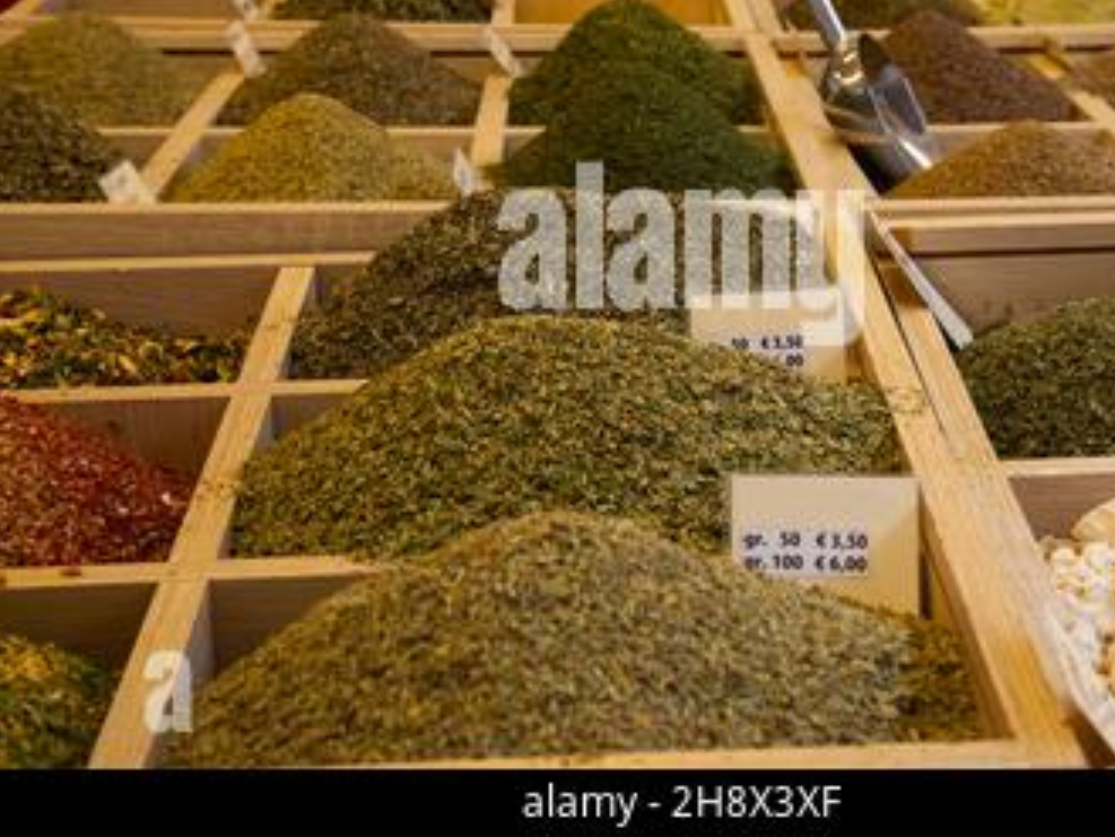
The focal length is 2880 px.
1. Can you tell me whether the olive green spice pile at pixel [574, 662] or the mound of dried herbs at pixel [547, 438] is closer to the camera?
olive green spice pile
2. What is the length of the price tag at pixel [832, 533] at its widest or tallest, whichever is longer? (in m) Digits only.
0.09
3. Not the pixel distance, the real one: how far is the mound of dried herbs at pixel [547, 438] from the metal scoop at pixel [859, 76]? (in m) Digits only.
0.62
